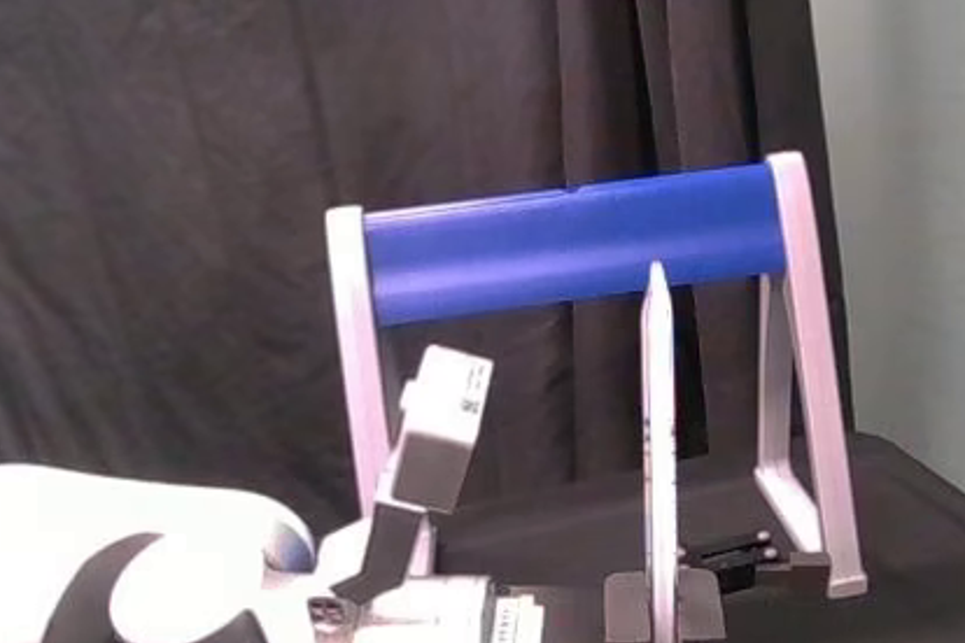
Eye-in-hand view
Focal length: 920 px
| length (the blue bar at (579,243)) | 25 centimetres |
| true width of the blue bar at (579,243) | 7 centimetres |
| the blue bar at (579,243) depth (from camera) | 57 centimetres |
